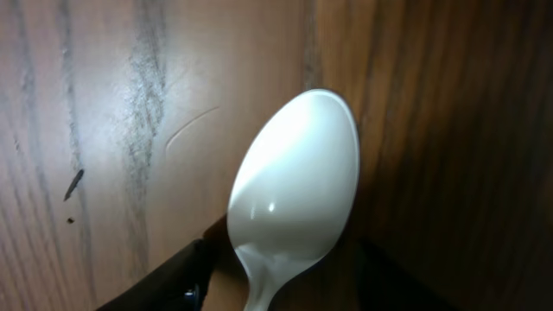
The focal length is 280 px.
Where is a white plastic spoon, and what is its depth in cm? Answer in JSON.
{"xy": [295, 187], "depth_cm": 8.2}
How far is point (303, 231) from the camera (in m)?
0.087
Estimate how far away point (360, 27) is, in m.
0.074
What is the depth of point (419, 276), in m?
0.097
